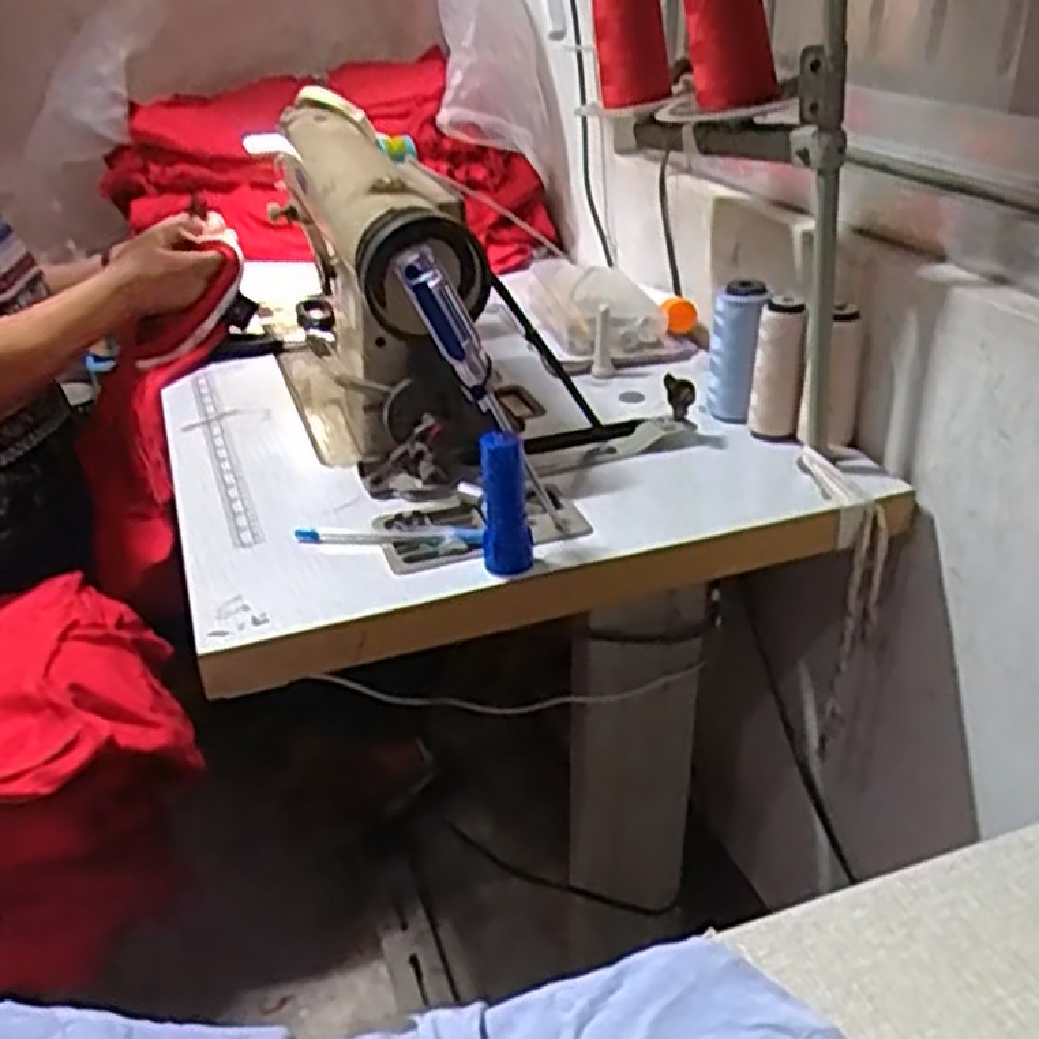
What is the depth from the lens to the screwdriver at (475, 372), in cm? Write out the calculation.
Edge pixels: (399, 257), (561, 529)
True span across the view ~ 20.6 cm
Span in the image = sqrt((561 - 399)**2 + (529 - 257)**2) = 317 px
Focal length ~ 1020 px
Distance = focal length * true span / span in the image = 1020 * 20.6 / 317 = 66.3 cm
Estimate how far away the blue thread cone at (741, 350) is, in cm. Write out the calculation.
Edge pixels: (745, 278), (719, 420)
True span across the view ~ 12.2 cm
Span in the image = sqrt((745 - 719)**2 + (420 - 278)**2) = 144 px
Distance = focal length * true span / span in the image = 1020 * 12.2 / 144 = 86.4 cm
